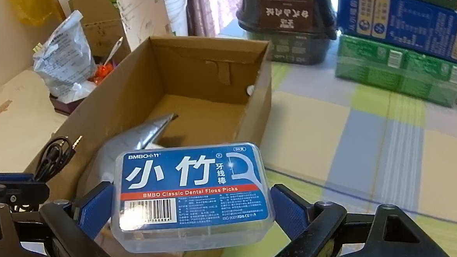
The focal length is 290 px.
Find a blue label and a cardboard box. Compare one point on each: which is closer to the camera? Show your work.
Blue label: at (191, 193), depth: about 12.3 cm
Cardboard box: at (255, 97), depth: about 33.3 cm
Depths: 12.3 < 33.3
Closer to the camera: blue label
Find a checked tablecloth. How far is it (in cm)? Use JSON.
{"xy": [387, 159], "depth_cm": 35.9}
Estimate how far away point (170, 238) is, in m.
0.11
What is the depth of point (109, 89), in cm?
41.2
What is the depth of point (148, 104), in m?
0.52
